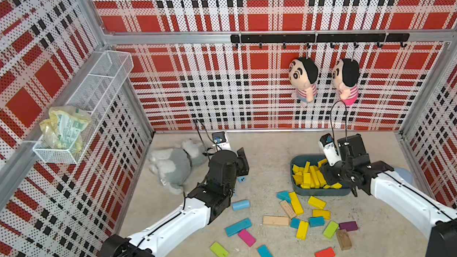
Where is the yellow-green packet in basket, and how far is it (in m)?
(64, 127), 0.637 m
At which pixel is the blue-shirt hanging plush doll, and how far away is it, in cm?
(303, 72), 92.2 cm
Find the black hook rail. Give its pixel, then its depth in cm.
(236, 39), 89.7 cm
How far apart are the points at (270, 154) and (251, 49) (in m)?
0.42
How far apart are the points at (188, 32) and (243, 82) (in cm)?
27.4
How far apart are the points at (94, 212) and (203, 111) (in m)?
0.57
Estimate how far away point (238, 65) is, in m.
1.02
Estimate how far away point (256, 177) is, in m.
1.08
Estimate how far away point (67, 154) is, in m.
0.63
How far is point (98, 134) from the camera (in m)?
0.91
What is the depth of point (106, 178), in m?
0.96
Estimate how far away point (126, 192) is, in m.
1.09
